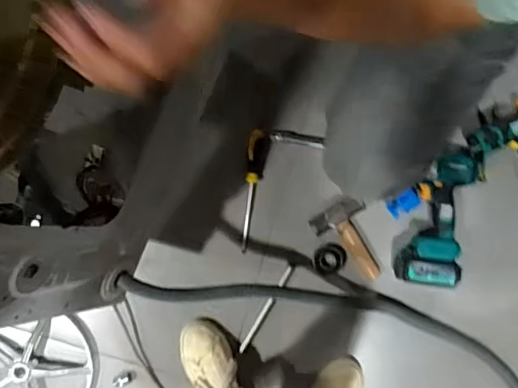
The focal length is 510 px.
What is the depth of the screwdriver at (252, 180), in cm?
102.4
